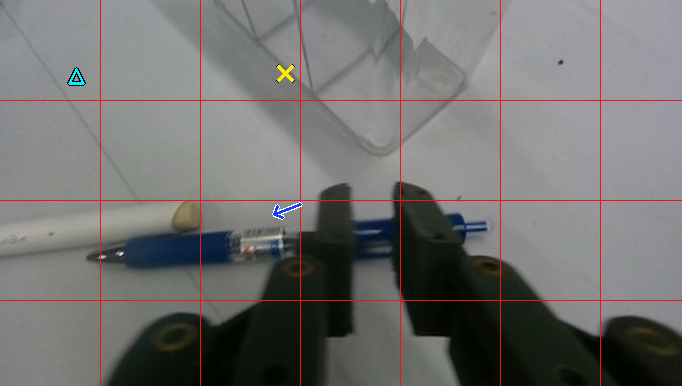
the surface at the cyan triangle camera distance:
6.4 inches
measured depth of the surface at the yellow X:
6.3 inches
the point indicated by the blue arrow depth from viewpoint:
5.4 inches
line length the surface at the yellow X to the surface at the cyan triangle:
3.9 inches
